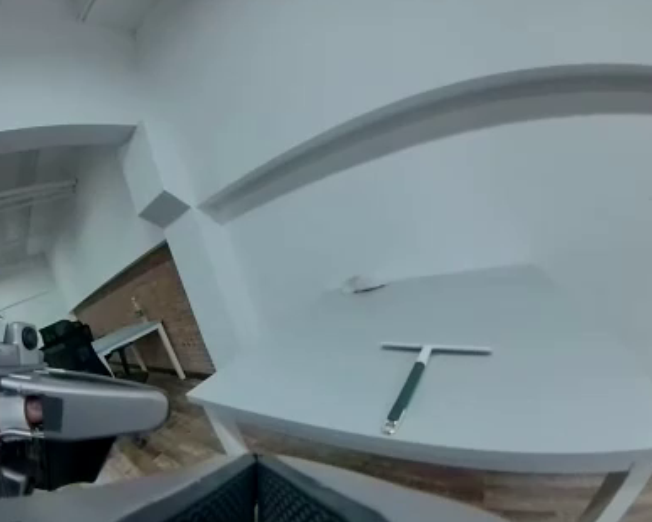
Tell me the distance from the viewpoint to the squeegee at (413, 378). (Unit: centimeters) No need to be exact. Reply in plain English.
In this image, the depth of the squeegee at (413, 378) is roughly 42 centimeters.
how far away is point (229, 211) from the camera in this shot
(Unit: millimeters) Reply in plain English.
Point (229, 211) appears at a camera distance of 1574 millimeters.
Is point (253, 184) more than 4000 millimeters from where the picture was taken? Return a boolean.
false
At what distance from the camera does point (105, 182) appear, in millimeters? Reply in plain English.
The camera is separated from point (105, 182) by 1898 millimeters.
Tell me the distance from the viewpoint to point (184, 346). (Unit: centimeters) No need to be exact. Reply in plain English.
Point (184, 346) is at a depth of 213 centimeters.
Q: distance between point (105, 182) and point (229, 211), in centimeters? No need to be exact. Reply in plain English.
Between point (105, 182) and point (229, 211), the distance is 157 centimeters.
